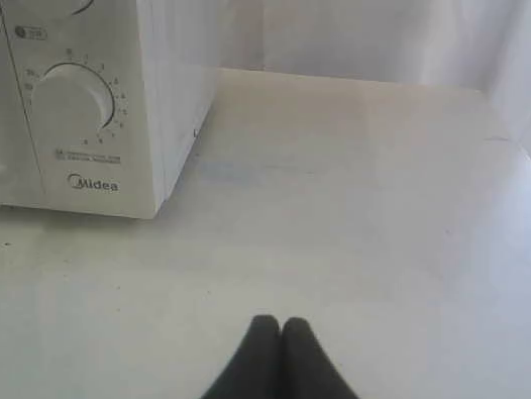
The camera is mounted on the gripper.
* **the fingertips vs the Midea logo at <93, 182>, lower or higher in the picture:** lower
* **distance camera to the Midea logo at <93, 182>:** 357 mm
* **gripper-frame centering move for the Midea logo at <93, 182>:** left 130 mm and down 27 mm
